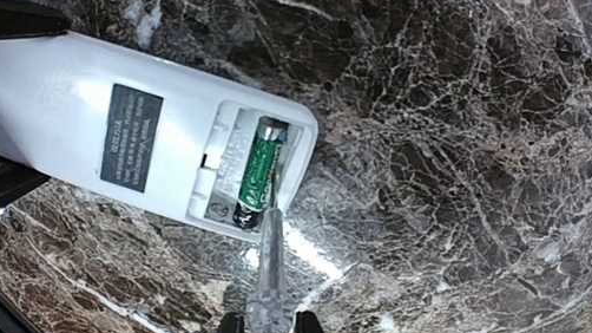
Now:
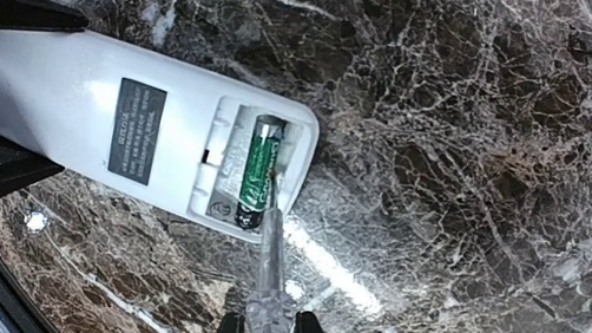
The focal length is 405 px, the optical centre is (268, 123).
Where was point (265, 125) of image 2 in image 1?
[268, 128]
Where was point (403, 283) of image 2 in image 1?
[399, 272]
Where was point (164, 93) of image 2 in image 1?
[160, 99]
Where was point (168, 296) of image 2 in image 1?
[163, 298]
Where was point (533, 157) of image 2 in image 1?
[520, 151]
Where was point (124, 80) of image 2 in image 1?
[116, 87]
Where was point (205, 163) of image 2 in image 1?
[204, 167]
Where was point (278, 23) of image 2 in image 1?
[274, 22]
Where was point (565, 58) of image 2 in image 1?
[552, 59]
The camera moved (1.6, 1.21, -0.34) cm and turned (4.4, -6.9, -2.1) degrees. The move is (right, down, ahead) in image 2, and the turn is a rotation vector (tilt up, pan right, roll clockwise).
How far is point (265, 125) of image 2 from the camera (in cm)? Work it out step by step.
Match in image 1: (268, 128)
Lens distortion: small
With the camera's turn undone = (268, 128) rotated by (-4.4, 6.9, 2.1) degrees = (316, 160)
Shift in x = 316 - 265 = 51 px
Pixels from centre = 316 - 268 = 48 px
Depth = (focal length × move right - pixels from centre × move ahead) / shift = (405 × 1.6 - 48 × (-0.34)) / 51 = (648 - (-16.32)) / 51 = 664.32 / 51 = 13.0 cm
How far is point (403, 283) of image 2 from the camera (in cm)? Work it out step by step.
Match in image 1: (399, 272)
Lens distortion: too large to triangulate
Estimated depth ≈ 14.5 cm
